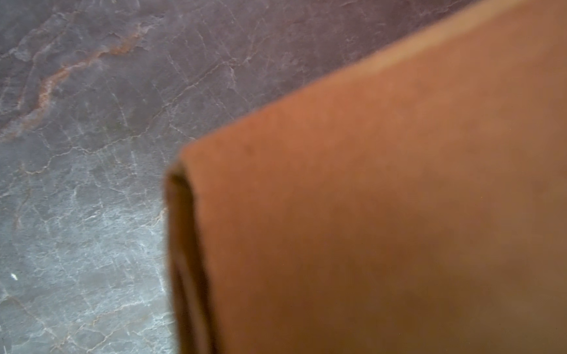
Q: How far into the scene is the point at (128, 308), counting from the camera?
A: 6.7 inches
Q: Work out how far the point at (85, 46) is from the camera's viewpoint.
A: 5.9 inches
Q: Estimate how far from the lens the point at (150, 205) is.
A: 6.3 inches
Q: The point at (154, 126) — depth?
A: 6.1 inches
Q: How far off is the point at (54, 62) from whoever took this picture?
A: 6.0 inches
